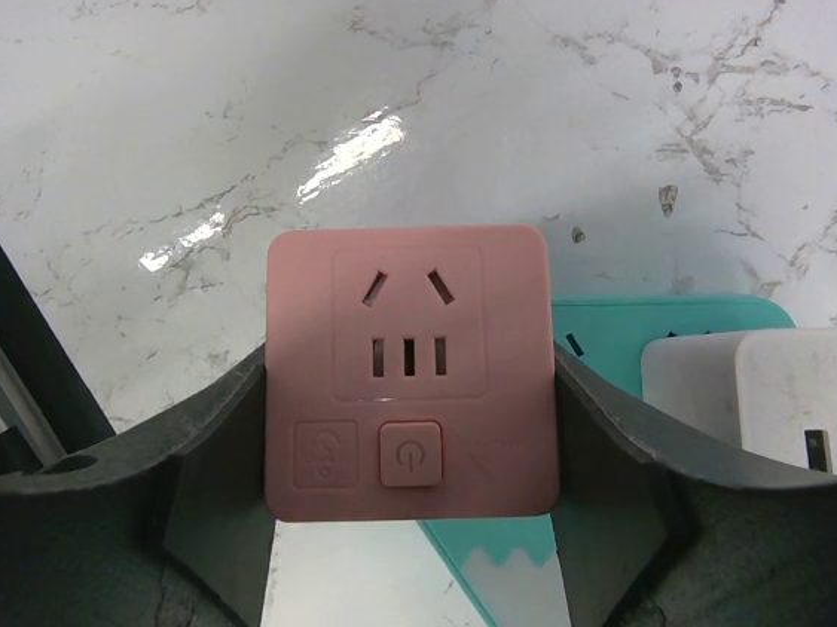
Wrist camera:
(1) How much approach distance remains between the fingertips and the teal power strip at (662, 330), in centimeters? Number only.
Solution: 2.0
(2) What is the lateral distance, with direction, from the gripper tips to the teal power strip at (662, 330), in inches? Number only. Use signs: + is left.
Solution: -3.0
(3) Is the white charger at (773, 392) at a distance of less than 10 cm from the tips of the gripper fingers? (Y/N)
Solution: Y
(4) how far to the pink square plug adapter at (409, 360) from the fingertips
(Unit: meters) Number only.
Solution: 0.032
